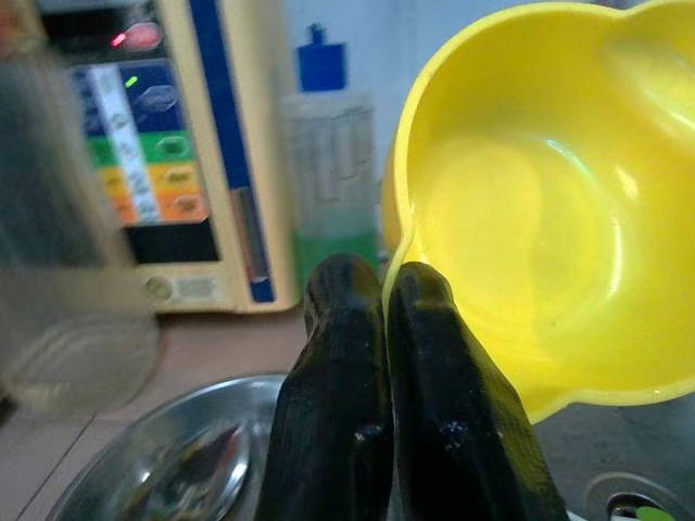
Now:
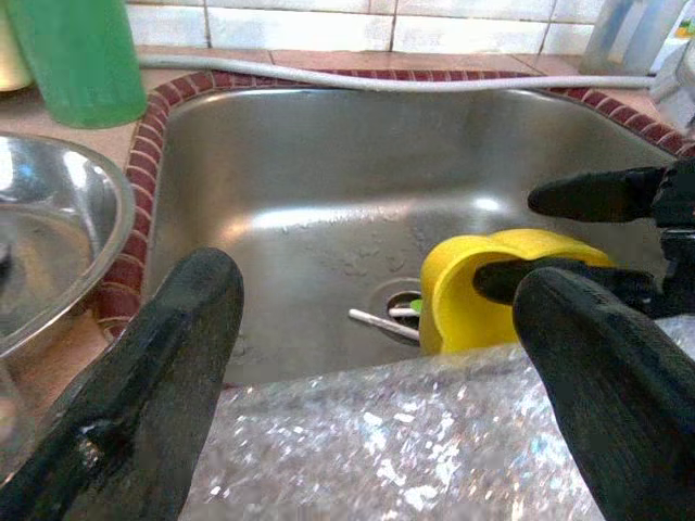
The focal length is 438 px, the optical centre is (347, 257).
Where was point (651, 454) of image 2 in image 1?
on the gripper
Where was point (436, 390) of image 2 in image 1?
out of view
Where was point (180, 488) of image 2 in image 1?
on the gripper
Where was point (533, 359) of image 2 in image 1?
on the gripper
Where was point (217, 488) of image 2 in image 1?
out of view
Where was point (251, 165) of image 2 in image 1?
hidden
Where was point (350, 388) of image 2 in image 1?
out of view
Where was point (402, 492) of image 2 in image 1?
out of view
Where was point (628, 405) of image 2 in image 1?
on the gripper
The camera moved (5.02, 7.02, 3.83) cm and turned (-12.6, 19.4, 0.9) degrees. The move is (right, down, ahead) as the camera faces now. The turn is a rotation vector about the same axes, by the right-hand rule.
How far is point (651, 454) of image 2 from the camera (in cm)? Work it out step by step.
In image 1: it moves with the camera, so can't triangulate
Depth by eye ≈ 6.2 cm
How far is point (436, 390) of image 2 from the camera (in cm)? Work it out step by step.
In image 1: out of view, so can't triangulate
Depth by eye ≈ 12.9 cm
